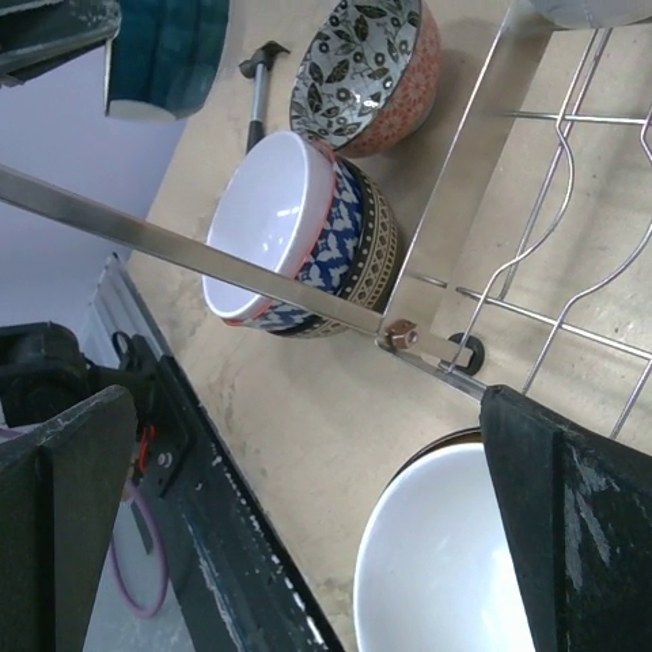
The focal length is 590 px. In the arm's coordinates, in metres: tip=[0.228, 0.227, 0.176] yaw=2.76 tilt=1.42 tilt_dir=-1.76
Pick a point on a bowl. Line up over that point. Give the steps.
Bowl: at (368, 68)
Spot straight below the gripper: (619, 473)
Error right in the image ~ -0.094 m
Error up in the image ~ 0.291 m
Image right, in the arm's axes = (cos(yaw), sin(yaw)) = (cos(2.76), sin(2.76)) = (-0.928, 0.372)
Image up, in the arm's axes = (-sin(yaw), cos(yaw)) = (-0.372, -0.928)
Move = error right * image right + error up * image up = -0.094 * (-0.928, 0.372) + 0.291 * (-0.372, -0.928) = (-0.021, -0.305) m
Target = tip + move = (0.228, 0.227) + (-0.021, -0.305) = (0.207, -0.078) m
Distance to move = sqrt((-0.021)**2 + (-0.305)**2) = 0.306 m
Lined up before moving (within 0.02 m)? 0.306 >= 0.02, so no
